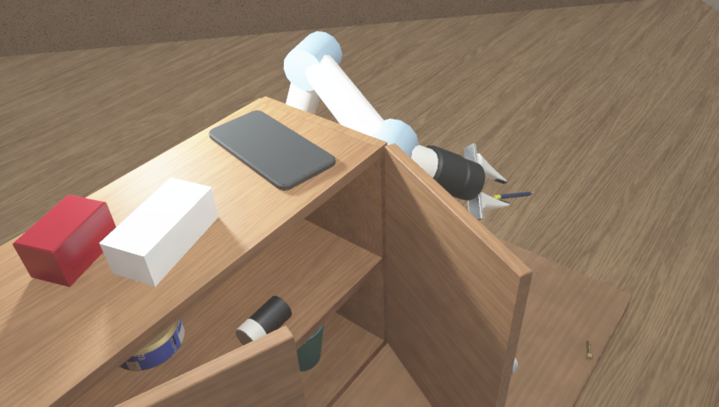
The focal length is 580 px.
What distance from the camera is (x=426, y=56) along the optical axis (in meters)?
3.37

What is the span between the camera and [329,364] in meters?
0.86

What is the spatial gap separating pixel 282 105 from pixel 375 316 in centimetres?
34.0

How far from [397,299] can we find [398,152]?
0.773 ft

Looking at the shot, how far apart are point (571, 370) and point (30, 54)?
3831mm

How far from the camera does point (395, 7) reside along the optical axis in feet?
12.24

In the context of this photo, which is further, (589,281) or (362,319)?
(589,281)

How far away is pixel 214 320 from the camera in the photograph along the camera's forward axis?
2.310 ft

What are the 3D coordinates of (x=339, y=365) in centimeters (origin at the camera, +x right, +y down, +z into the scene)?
(-2.9, 23.9, 85.4)

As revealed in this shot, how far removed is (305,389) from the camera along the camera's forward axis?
0.82m

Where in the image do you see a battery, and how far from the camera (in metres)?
(264, 320), 0.660 metres

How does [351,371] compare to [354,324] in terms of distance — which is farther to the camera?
[354,324]

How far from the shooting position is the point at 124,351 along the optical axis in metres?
0.46

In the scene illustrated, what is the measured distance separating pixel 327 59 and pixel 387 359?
457 millimetres

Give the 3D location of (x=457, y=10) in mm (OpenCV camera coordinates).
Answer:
(641, -1263, 3797)

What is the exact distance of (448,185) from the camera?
806mm

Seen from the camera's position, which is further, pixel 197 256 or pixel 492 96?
pixel 492 96

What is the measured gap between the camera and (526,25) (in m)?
3.66
